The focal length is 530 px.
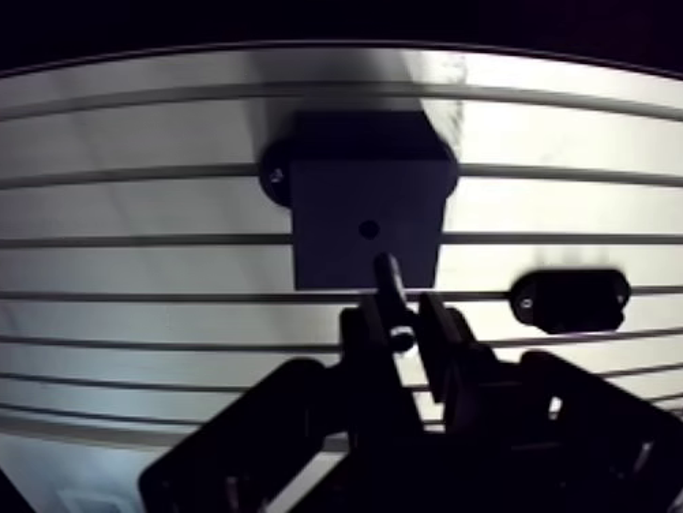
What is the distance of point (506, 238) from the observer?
0.346 meters

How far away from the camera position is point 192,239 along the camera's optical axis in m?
0.337

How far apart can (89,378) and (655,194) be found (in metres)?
0.479

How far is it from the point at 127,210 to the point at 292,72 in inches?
5.52

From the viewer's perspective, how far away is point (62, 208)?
0.315 metres

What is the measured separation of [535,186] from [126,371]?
349 mm

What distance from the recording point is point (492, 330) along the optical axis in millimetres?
392

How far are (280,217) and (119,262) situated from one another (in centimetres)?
12.1

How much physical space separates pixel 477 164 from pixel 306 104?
0.370 ft

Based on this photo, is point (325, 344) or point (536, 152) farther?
point (325, 344)

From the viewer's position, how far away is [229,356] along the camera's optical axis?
40.0 cm

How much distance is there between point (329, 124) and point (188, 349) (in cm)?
22.3

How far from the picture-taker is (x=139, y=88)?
0.895 ft

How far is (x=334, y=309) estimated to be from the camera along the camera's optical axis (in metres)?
0.374

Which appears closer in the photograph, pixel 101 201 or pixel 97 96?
pixel 97 96

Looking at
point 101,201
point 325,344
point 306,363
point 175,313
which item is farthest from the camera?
point 325,344

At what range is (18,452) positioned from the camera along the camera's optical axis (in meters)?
0.464

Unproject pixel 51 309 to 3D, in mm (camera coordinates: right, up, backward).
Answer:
(-229, -41, -367)

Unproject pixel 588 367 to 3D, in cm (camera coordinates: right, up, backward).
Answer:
(22.3, -9.8, -42.6)

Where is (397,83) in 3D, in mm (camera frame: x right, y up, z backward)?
(32, 98, -285)

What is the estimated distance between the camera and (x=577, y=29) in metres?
0.274

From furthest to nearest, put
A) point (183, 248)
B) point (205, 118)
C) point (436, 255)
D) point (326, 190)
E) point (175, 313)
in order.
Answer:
point (175, 313), point (183, 248), point (205, 118), point (436, 255), point (326, 190)

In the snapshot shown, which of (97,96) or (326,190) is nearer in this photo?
(326,190)
